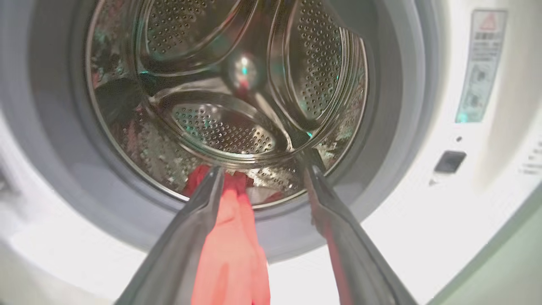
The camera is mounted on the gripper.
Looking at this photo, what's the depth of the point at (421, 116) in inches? 6.3 inches.
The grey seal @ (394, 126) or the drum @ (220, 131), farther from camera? The drum.
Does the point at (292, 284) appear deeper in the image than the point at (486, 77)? Yes.
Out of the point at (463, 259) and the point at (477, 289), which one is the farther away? The point at (477, 289).
